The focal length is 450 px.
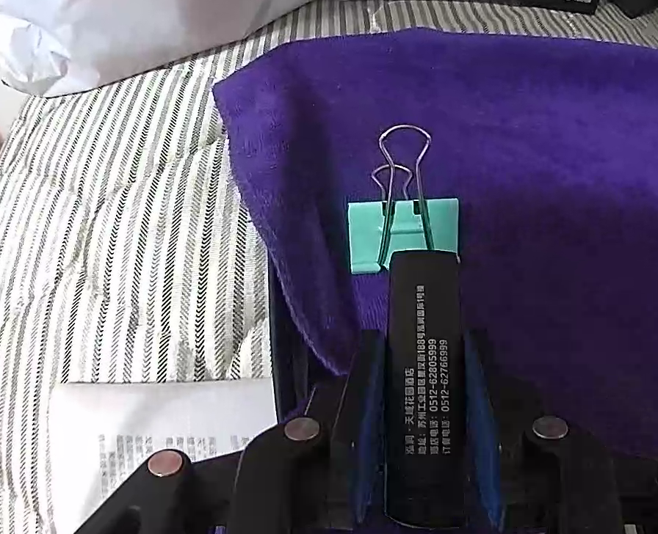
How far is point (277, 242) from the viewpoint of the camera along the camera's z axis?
144mm

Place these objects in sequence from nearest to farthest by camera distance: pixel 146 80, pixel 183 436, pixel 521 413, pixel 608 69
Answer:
pixel 521 413 → pixel 183 436 → pixel 608 69 → pixel 146 80

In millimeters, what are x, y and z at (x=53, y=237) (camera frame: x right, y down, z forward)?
(-142, -11, 199)

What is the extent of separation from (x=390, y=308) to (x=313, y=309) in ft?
0.10

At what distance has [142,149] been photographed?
0.721 feet

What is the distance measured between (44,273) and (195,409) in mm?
107

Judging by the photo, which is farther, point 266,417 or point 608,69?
point 608,69

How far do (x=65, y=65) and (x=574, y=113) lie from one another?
0.30m

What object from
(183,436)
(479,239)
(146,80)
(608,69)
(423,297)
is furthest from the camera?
(146,80)

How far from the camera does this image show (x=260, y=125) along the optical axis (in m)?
0.17

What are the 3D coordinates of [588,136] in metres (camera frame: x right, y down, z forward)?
(0.132, -0.067, 0.198)

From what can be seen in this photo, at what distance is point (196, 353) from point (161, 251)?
0.164 feet

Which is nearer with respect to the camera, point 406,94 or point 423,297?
point 423,297

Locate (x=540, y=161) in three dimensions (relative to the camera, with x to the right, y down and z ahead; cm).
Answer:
(9.9, -5.0, 19.2)

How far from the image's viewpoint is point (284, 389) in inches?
4.88

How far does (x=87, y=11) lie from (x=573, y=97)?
0.882ft

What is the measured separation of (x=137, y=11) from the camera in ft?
0.65

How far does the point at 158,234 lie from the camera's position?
194 mm

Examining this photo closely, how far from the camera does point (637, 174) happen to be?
0.18m

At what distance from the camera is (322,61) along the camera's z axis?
19.3 cm

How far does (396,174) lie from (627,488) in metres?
0.16

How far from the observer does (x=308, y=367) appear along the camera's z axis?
0.13 metres

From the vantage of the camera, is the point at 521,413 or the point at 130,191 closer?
the point at 521,413
